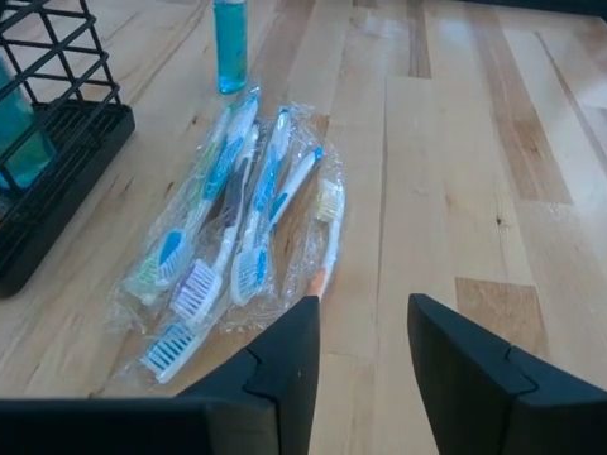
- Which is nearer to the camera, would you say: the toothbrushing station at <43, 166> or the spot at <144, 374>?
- the spot at <144, 374>
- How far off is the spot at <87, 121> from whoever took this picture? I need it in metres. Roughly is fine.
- 0.27 metres
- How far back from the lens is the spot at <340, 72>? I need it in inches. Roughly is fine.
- 15 inches
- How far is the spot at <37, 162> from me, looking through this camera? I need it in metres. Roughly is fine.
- 0.24 metres
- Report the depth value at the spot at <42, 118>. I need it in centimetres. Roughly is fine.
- 23 centimetres
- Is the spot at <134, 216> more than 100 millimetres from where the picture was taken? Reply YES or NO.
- YES
